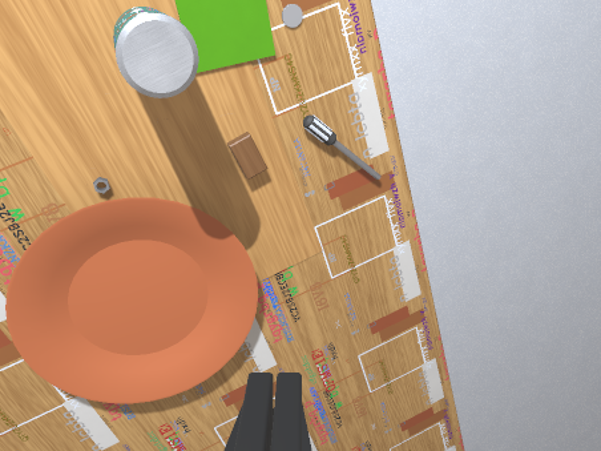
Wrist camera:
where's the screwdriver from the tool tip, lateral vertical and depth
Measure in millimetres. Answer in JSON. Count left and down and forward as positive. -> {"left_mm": -36, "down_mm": -24, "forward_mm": 442}
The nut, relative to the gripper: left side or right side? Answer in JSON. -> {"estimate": "left"}
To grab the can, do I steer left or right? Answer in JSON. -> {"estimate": "left"}
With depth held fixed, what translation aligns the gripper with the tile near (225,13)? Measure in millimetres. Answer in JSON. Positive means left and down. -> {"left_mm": 62, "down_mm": -137}
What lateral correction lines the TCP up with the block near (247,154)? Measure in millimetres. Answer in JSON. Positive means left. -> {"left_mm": 47}
